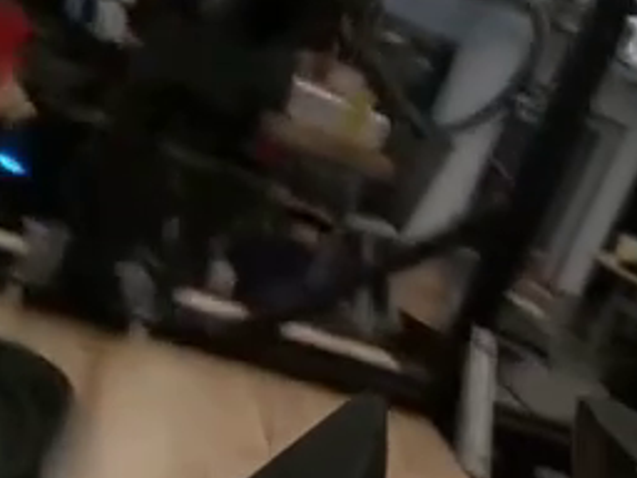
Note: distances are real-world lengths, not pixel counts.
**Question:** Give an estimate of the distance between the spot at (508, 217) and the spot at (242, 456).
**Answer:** 37.0 cm.

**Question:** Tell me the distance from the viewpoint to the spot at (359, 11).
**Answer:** 43.8 cm.

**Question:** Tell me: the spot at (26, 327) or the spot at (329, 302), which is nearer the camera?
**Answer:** The spot at (26, 327).

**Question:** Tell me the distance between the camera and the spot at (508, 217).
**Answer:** 80.1 cm.

